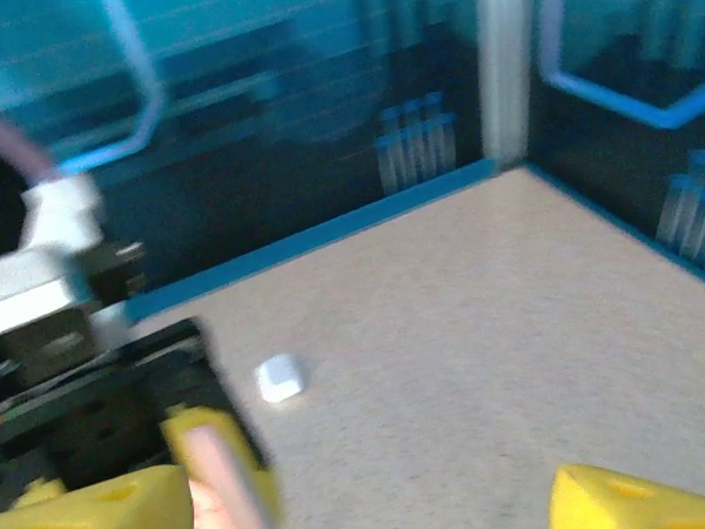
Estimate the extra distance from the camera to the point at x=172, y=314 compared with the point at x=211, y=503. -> 59.4 cm
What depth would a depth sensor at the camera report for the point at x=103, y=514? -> 7.1 cm
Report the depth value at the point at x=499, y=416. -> 52.6 cm
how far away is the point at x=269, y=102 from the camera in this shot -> 75.0 cm
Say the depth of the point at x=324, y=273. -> 75.9 cm
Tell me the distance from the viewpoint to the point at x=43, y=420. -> 18.4 cm
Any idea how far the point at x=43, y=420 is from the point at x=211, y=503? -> 7.2 cm
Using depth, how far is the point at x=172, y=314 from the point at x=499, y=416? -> 46.3 cm
